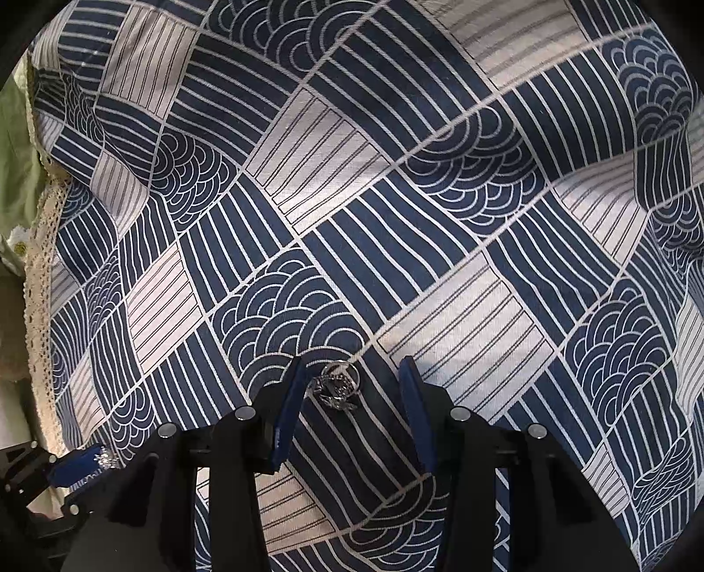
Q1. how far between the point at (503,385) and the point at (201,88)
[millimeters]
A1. The direct distance between the point at (503,385) and the point at (201,88) works out to 234 millimeters.

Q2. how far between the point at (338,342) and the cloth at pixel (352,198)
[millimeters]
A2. The direct distance between the point at (338,342) and the cloth at pixel (352,198) works out to 82 millimeters.

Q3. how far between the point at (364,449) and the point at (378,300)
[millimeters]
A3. The direct distance between the point at (364,449) and the point at (378,300) works out to 74 millimeters.

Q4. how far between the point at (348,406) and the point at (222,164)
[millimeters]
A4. The direct distance between the point at (348,406) and the point at (222,164) works out to 174 millimeters.

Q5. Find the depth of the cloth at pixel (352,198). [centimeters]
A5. In this image, the depth of the cloth at pixel (352,198) is roughly 15.2 centimeters.

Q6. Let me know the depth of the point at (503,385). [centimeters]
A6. Looking through the camera, the point at (503,385) is about 11.1 centimeters away.

